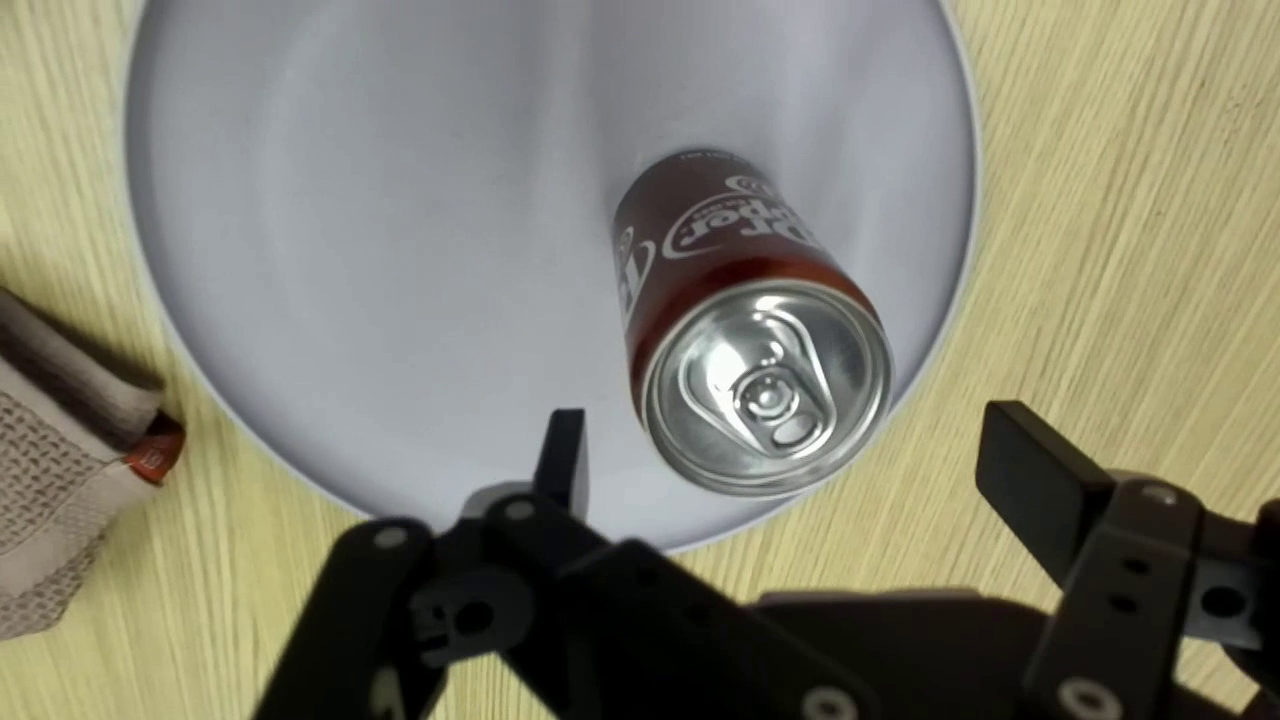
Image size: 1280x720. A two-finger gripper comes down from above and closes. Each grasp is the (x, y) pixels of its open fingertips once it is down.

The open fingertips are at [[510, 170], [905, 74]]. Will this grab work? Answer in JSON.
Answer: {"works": false, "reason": "misses"}

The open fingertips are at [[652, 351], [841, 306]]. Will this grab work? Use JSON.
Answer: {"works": false, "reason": "too_narrow"}

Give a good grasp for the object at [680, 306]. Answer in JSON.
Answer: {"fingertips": [[593, 373], [904, 282]]}

